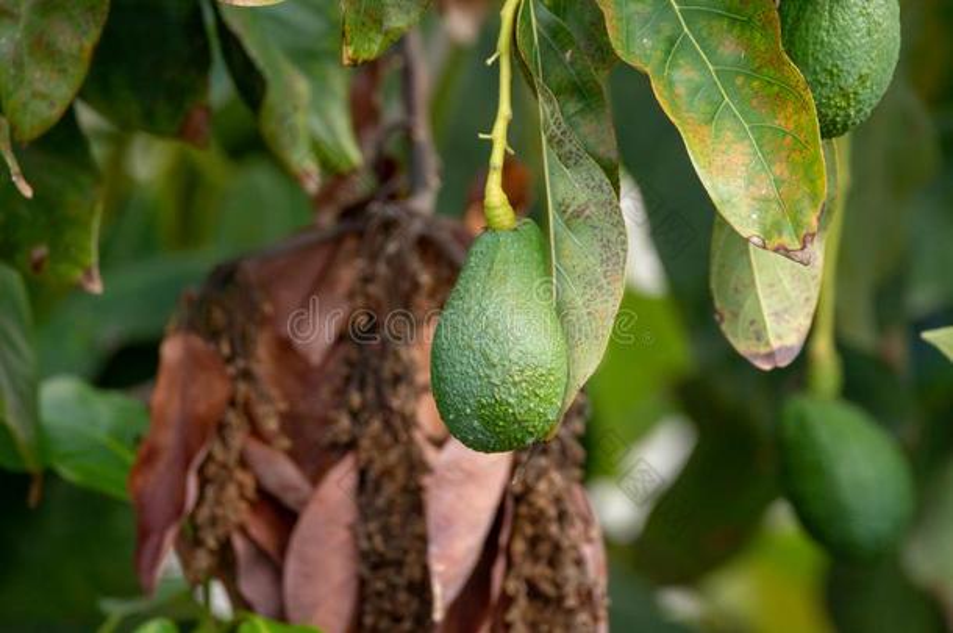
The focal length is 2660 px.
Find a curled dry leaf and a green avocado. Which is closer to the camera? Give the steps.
Curled dry leaf: at (174, 444), depth ≈ 128.7 cm
Green avocado: at (500, 346), depth ≈ 105.6 cm
Comparison: 105.6 < 128.7
Closer: green avocado
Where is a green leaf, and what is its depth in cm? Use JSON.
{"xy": [761, 297], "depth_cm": 115.1}
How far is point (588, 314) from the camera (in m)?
1.066
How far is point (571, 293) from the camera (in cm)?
107.3
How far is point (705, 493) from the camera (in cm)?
189.4
